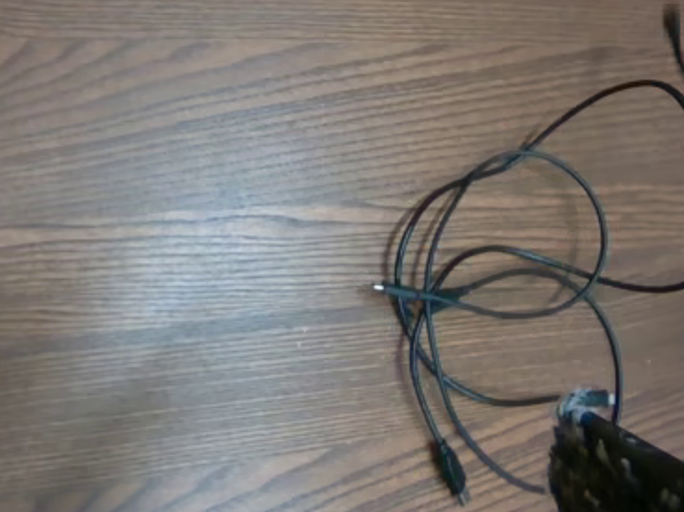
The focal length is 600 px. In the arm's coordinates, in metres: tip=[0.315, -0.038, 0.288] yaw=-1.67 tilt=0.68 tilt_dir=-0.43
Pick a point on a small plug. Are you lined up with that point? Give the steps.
Small plug: pixel (447, 460)
Spot straight below the gripper: (144, 354)
Offset right in the image ≈ 0.207 m
Offset up in the image ≈ -0.073 m
Image right, in the arm's axes = (cos(yaw), sin(yaw)) = (cos(-1.67), sin(-1.67)) = (-0.099, -0.995)
Image up, in the arm's axes = (-sin(yaw), cos(yaw)) = (0.995, -0.099)
Move = offset right × image right + offset up × image up = 0.207 × (-0.099, -0.995) + (-0.073) × (0.995, -0.099) = (-0.093, -0.199) m
New position = tip + move = (0.315, -0.038) + (-0.093, -0.199) = (0.222, -0.237) m
Length of the move = √((-0.093)² + (-0.199)²) = 0.220 m
Lined up (within 0.02 m)? 0.220 ≥ 0.02, so no
